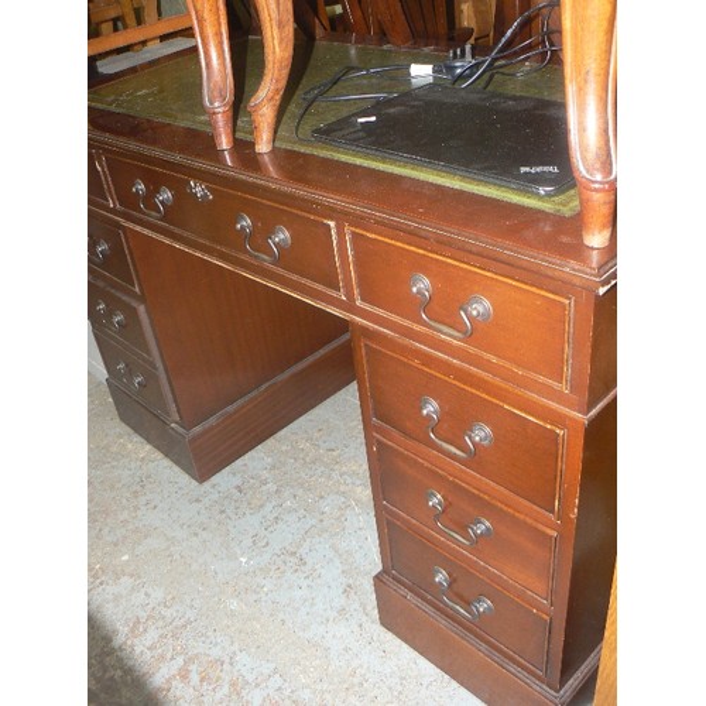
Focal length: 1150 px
The center drawer located at x=230, y=220 lies at roughly 1.96 m from the camera.
The point at x=384, y=451 lies at roughly 1.99 m from the camera.
The point at x=525, y=124 lies at roughly 1.80 m from the camera.
The point at x=473, y=507 lies at roughly 1.90 m from the camera.
The point at x=525, y=226 lies at roughly 1.58 m from the camera.
The distance from the center drawer located at x=230, y=220 to the point at x=473, y=507 is 0.63 m.
